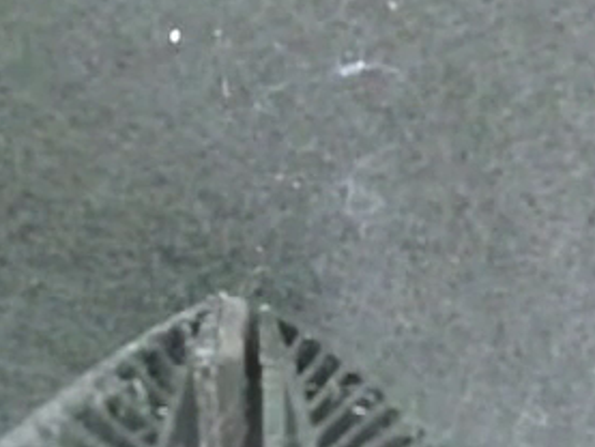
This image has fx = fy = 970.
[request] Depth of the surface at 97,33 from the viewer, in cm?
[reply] 12.3 centimetres
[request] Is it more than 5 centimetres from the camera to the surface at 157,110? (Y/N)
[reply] Y
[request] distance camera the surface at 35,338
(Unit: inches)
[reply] 5.0 inches
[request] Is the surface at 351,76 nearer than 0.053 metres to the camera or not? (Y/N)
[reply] N
